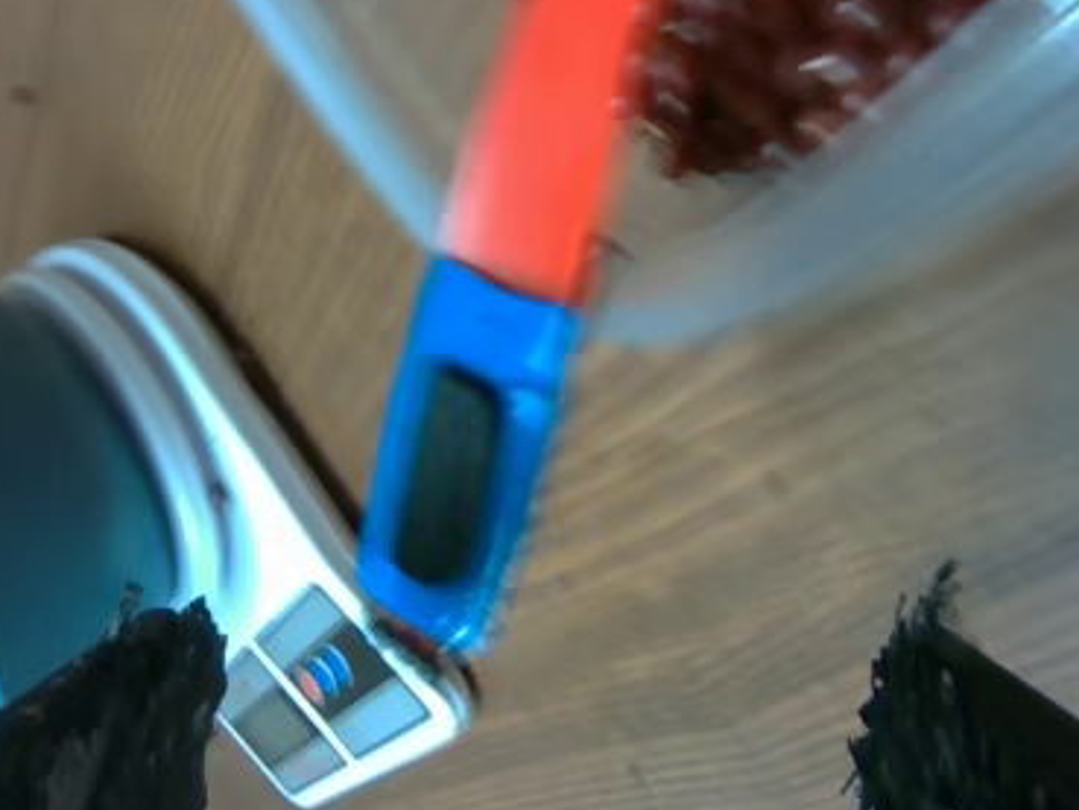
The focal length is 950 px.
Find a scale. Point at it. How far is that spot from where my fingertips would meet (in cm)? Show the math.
Where the fingertips would meet: at (554, 663), depth ≈ 9.5 cm
Scale: at (346, 703), depth ≈ 31.2 cm
Ahead = object depth - fingertip depth = 31.2 - 9.5 = 21.7 cm
Right of the fingertips ≈ -6.9 cm
Down from the fingertips ≈ 9.3 cm
Distance = √(ahead² + right² + down²) = √(21.7² + (-6.9)² + 9.3²) = 24.6 cm
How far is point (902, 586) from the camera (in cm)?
18.5
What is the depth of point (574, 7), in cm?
10.1
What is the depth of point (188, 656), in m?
0.09
